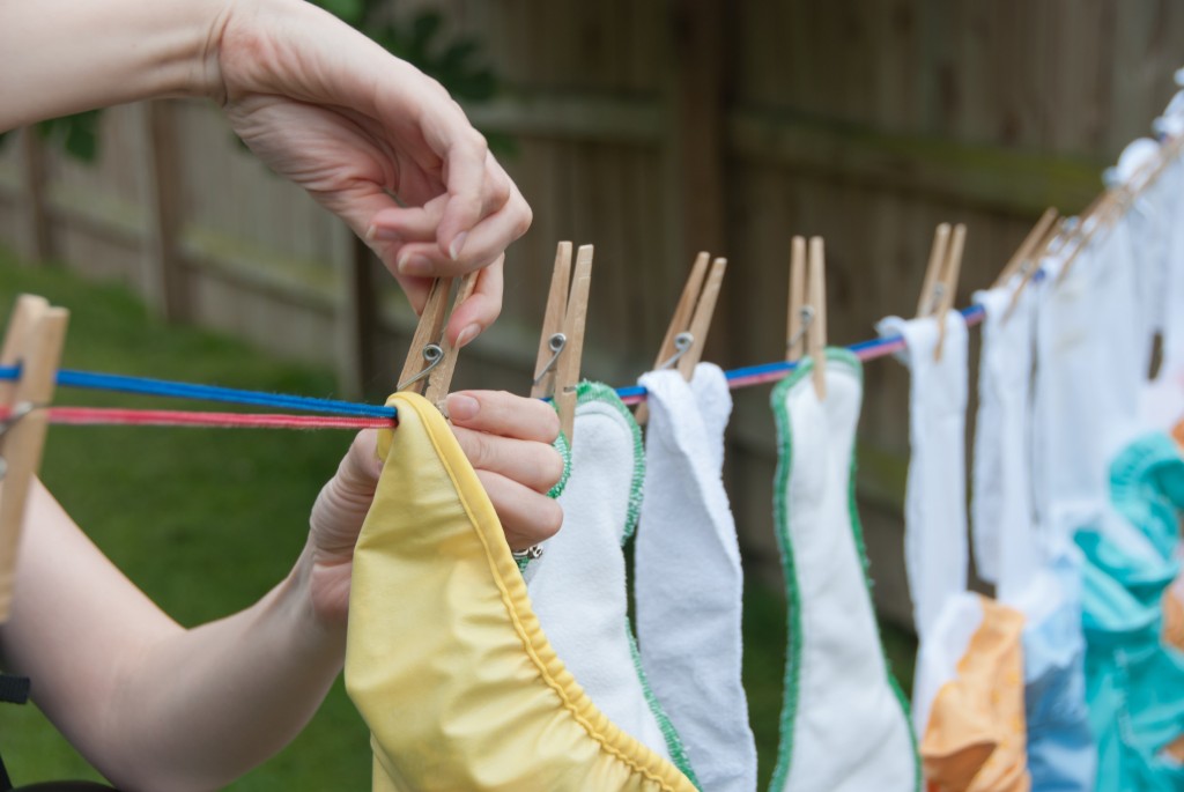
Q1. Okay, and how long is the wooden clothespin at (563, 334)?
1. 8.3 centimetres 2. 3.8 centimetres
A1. 1

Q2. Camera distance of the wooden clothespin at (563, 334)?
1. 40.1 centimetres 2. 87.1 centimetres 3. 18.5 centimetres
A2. 2

